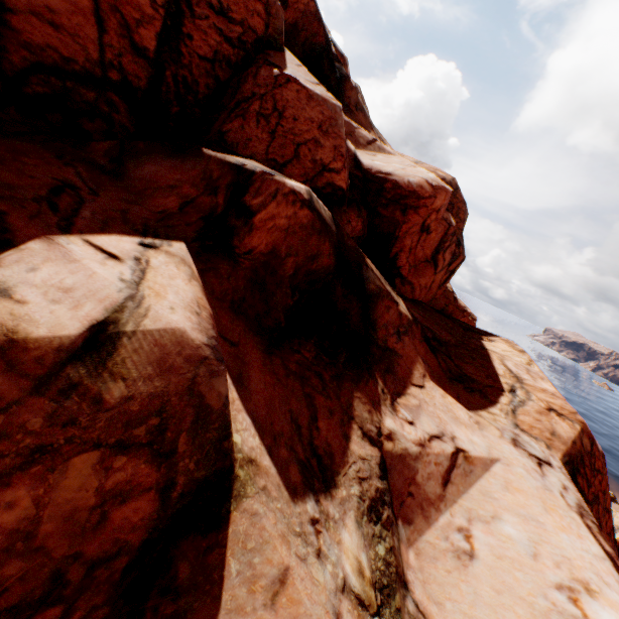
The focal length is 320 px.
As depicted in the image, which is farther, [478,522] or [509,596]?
[478,522]

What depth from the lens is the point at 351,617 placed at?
4.60 meters

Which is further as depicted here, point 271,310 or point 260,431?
point 271,310

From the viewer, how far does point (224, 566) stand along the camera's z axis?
163 inches

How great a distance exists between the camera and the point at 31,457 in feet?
10.6

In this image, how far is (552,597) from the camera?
22.0 ft

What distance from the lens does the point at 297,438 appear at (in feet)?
21.1

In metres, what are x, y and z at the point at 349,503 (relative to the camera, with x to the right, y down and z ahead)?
(0.76, 3.71, 6.22)

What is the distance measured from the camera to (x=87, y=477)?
11.4ft

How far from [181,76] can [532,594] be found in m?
17.1

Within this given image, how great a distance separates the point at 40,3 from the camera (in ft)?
27.2

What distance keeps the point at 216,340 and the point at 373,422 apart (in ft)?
15.5

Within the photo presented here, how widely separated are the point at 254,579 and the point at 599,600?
7547 mm

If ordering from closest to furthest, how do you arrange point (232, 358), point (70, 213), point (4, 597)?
point (4, 597), point (70, 213), point (232, 358)

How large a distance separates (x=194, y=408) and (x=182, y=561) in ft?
6.15

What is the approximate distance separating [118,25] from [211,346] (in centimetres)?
1100

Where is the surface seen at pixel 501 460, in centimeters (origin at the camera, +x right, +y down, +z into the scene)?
(547, 429, 930)

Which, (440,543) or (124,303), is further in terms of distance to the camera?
(440,543)

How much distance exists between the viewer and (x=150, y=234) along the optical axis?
615 cm

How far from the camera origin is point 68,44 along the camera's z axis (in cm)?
902

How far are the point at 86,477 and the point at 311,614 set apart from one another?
3214 mm

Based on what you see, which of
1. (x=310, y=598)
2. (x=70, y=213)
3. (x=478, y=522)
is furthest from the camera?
(x=478, y=522)

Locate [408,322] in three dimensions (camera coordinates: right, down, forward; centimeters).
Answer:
(356, 44, 1160)
